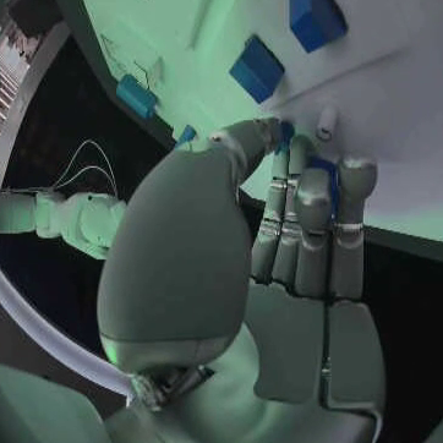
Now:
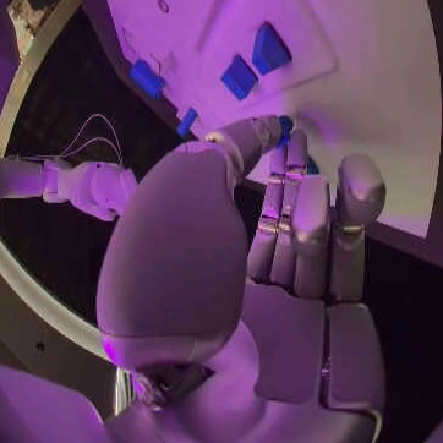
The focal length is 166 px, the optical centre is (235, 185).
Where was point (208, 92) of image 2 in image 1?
[208, 102]
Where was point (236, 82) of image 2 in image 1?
[256, 74]
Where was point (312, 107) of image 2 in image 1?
[360, 106]
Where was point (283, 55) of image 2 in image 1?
[337, 22]
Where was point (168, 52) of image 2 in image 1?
[156, 56]
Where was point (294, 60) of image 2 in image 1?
[350, 32]
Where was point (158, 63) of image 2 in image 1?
[145, 73]
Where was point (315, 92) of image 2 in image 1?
[367, 84]
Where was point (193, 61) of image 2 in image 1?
[188, 62]
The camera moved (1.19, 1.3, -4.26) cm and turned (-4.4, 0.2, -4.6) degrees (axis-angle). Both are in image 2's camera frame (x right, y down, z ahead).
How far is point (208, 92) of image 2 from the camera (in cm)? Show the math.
In image 1: (208, 102)
Lens distortion: too large to triangulate
Depth by eye ≈ 18.8 cm
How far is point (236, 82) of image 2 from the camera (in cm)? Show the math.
In image 1: (256, 74)
Lens distortion: too large to triangulate
Depth by eye ≈ 10.7 cm
